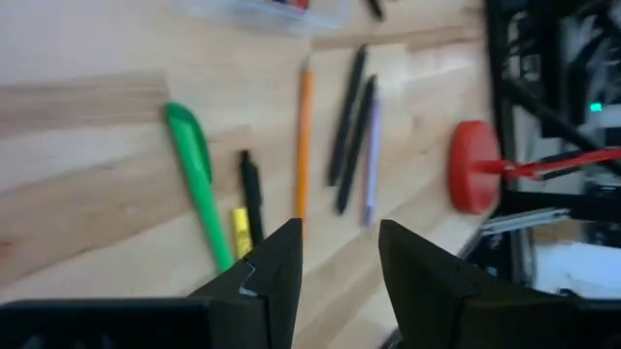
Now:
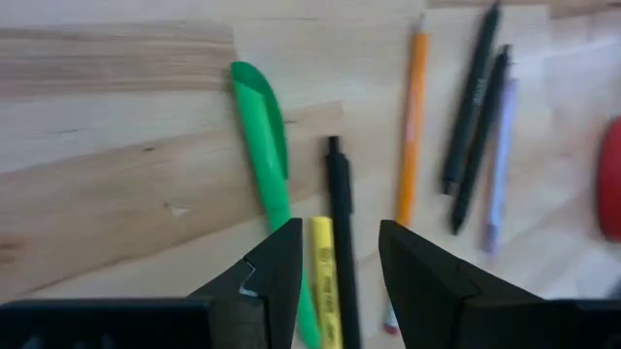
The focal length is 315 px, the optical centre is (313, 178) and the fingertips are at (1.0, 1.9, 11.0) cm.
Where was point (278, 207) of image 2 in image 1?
[206, 204]
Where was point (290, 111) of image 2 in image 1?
[211, 134]
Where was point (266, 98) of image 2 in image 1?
[193, 126]
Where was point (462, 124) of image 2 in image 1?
[342, 134]
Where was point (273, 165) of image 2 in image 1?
[200, 174]
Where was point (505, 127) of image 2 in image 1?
[374, 134]
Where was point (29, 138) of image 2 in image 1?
[20, 163]
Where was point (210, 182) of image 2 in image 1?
[153, 188]
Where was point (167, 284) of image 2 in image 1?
[128, 267]
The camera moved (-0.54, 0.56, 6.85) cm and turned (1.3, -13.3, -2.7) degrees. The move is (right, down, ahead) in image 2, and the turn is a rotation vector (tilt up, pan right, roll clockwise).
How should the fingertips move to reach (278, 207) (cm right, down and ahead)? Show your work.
Match in image 1: (206, 204)
Lens distortion: small
Without the rotation = (206, 204) rotated by (-1.3, 13.3, 2.7) degrees = (282, 207)
Shift in x = 282 - 278 = 4 px, too small to triangulate
Estimated depth: about 14.4 cm
Right of the camera = (x - centre x) * depth / focal length = (278 - 313) * 14.4 / 315 = -1.6 cm
Down from the camera = (y - centre y) * depth / focal length = (207 - 178) * 14.4 / 315 = 1.3 cm
From the fingertips = (right, down, depth) - fingertips = (-1.6, 1.3, 14.4) - (1.0, 1.9, 11.0) = (-2.6, -0.6, 3.4) cm
Is that point where the fingertips would close? no
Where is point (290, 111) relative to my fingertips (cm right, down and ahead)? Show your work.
Match in image 1: (211, 134)
Lens distortion: small
Without the rotation = (211, 134) rotated by (-1.3, 13.3, 2.7) degrees = (289, 140)
Shift in y = 140 - 111 = 29 px
Pixels from centre = 140 - 178 = -38 px
Depth = (focal length * move down - pixels from centre * move ahead) / shift = (315 * 0.56 - (-38) * 6.85) / 29 = (176.4 - (-260.3)) / 29 = 436.7 / 29 = 15.1 cm
Right of the camera = (x - centre x) * depth / focal length = (290 - 313) * 15.1 / 315 = -1.1 cm
Down from the camera = (y - centre y) * depth / focal length = (111 - 178) * 15.1 / 315 = -3.2 cm
From the fingertips = (right, down, depth) - fingertips = (-1.1, -3.2, 15.1) - (1.0, 1.9, 11.0) = (-2.1, -5.1, 4.1) cm
Is that point where the fingertips would close? no
